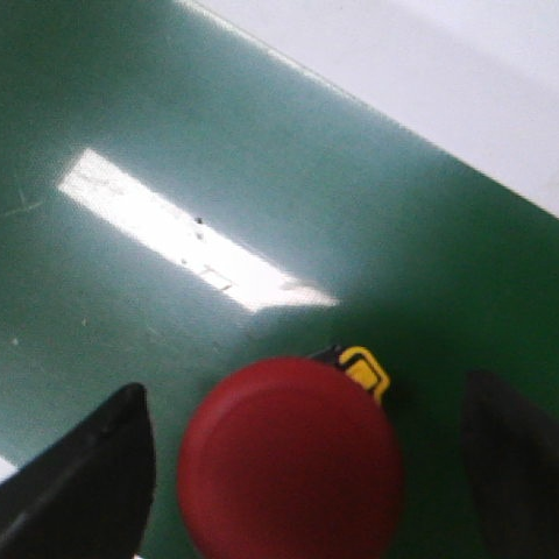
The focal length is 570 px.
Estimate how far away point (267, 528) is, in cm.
10.2
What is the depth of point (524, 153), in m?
0.248
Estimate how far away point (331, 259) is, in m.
0.175
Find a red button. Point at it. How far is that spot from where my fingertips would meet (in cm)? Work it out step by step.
Where the fingertips would meet: pixel (316, 423), depth ≈ 11.7 cm
Red button: pixel (290, 472), depth ≈ 10.5 cm
Forward = object depth − fingertip depth = 10.5 − 11.7 = -1.2 cm
Right of the fingertips ≈ -0.5 cm
Down from the fingertips ≈ 0.6 cm
Total distance = √(forward² + right² + down²) = √((-1.2)² + (-0.5)² + 0.6²) = 1.4 cm
